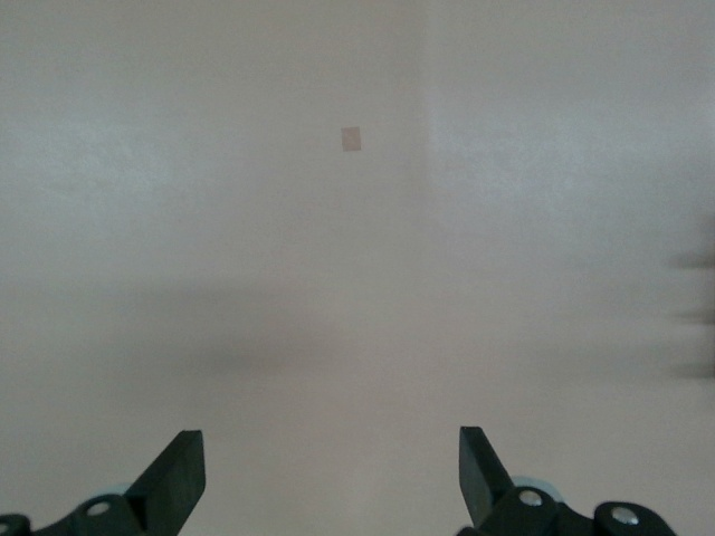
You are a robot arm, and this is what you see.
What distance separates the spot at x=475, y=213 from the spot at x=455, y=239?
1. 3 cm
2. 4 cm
2.
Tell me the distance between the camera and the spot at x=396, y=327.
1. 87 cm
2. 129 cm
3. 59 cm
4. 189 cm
3.
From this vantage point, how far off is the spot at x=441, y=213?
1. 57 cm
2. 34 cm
1.
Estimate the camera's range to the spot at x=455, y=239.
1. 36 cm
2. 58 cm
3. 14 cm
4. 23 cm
2.
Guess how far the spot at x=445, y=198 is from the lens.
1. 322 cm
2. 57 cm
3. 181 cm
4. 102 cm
2.
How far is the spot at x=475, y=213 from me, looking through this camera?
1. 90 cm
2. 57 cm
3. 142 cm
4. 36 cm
2.
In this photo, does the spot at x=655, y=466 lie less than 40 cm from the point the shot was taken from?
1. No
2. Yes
1.
